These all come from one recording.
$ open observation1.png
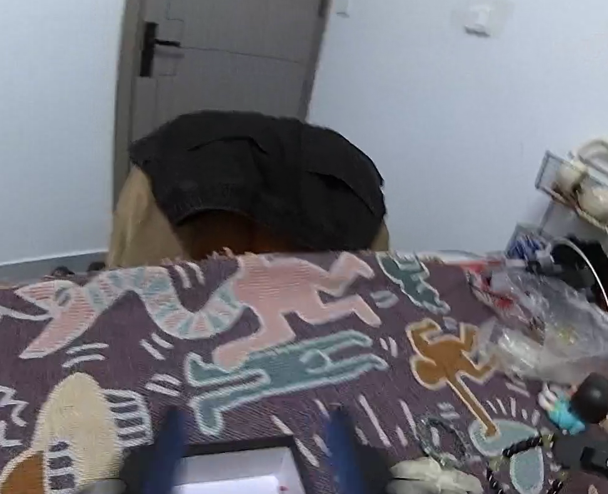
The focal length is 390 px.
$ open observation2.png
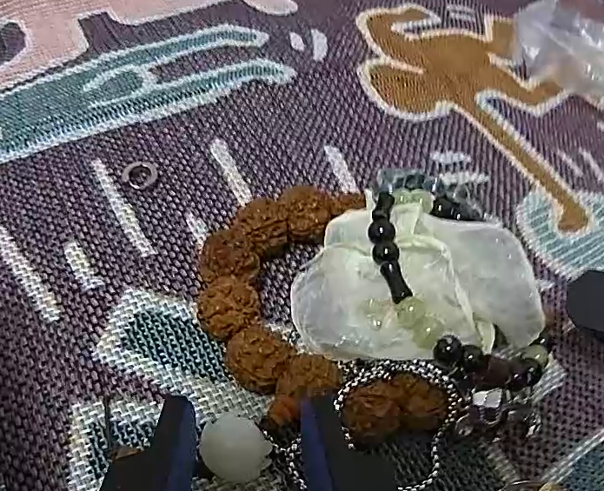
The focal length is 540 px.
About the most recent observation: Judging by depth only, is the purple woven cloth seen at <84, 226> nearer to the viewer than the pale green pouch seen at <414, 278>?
Nope
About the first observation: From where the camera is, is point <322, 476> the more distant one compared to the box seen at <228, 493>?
Yep
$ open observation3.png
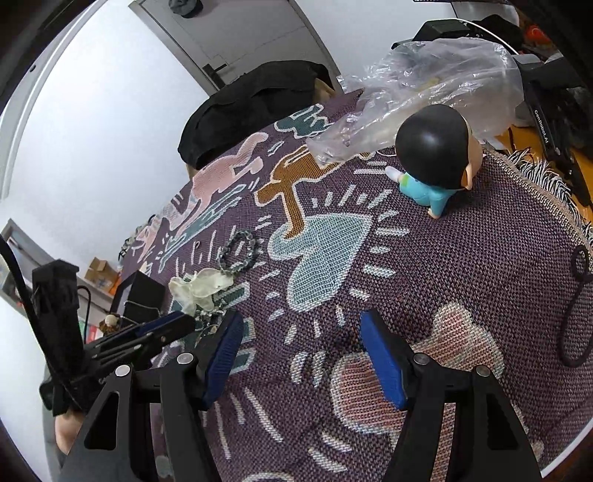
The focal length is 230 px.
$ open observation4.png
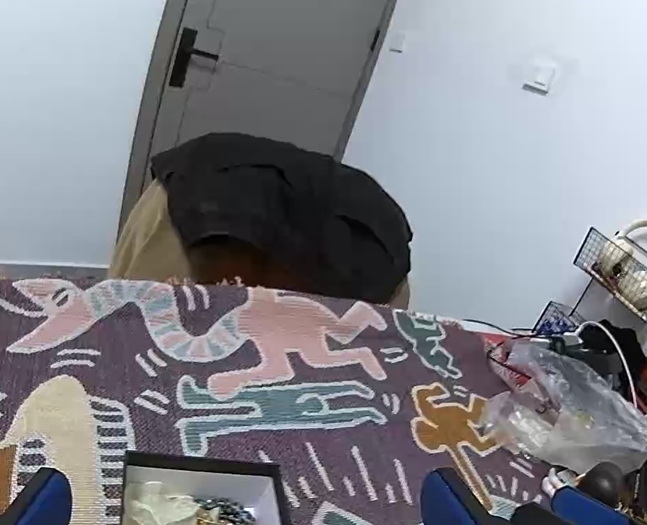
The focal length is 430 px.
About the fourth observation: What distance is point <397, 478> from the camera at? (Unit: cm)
36.6 centimeters
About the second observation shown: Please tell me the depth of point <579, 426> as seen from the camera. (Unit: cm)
15.9 centimeters
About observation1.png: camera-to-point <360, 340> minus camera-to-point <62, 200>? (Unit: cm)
-95.4 centimeters
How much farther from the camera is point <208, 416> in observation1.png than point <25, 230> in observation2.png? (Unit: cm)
12.8 centimeters
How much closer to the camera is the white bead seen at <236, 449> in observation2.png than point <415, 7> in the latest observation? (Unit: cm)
140.4 centimeters
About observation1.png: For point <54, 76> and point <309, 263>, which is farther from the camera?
Point <54, 76>
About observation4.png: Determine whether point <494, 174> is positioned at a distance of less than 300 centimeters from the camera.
Yep
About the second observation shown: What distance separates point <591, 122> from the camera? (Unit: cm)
28.2 centimeters
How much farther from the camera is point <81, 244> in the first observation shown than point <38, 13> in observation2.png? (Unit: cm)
127.4 centimeters
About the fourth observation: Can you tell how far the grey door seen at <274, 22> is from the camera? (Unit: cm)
148.4 centimeters
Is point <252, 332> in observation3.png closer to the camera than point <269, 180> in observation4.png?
Yep
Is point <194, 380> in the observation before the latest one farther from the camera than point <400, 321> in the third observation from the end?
Nope
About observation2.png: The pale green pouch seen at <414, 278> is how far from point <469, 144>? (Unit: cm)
12.0 centimeters
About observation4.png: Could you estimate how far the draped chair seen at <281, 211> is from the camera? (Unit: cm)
70.8 centimeters
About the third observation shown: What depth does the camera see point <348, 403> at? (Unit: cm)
12.5 centimeters
